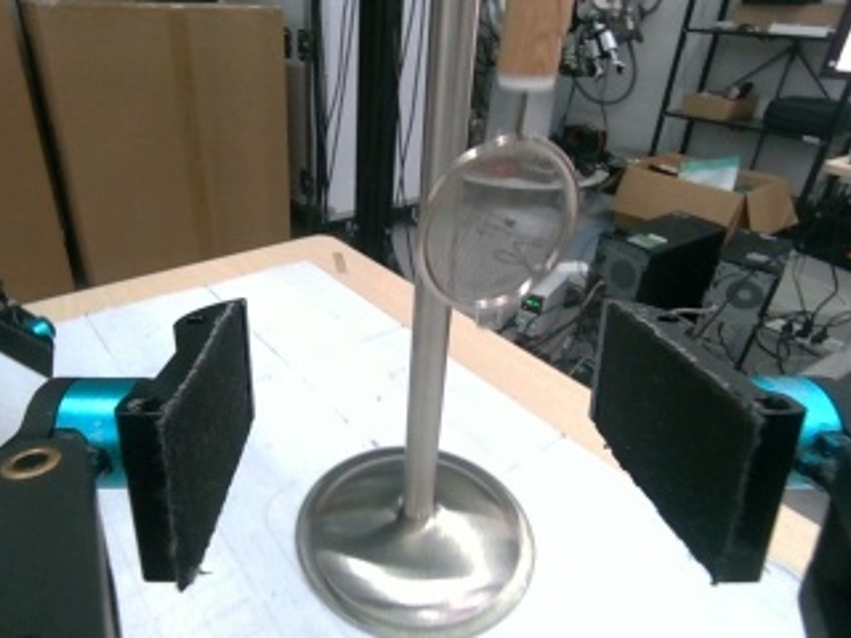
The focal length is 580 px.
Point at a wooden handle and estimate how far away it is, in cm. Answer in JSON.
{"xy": [535, 33], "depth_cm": 17.8}
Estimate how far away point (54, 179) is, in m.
1.878
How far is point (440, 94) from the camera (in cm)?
23.4
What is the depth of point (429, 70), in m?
0.234
